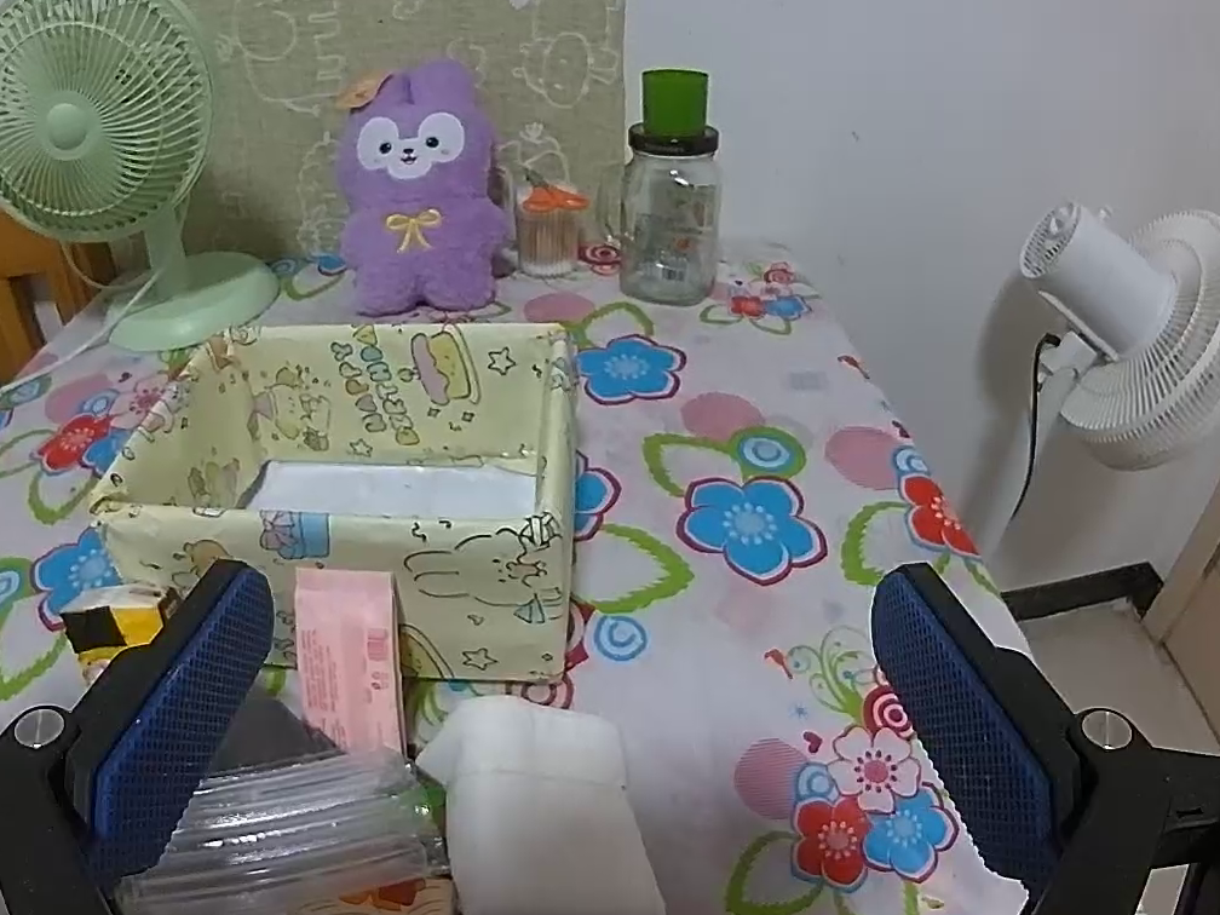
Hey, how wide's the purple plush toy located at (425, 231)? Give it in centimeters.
Around 12.2 centimeters
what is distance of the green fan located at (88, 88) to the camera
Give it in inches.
Around 16.4 inches
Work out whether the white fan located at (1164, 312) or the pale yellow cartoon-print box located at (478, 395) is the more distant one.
The white fan
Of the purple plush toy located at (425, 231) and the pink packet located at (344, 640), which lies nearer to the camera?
The pink packet
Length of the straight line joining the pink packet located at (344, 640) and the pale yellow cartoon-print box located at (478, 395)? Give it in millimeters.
Around 166 millimeters
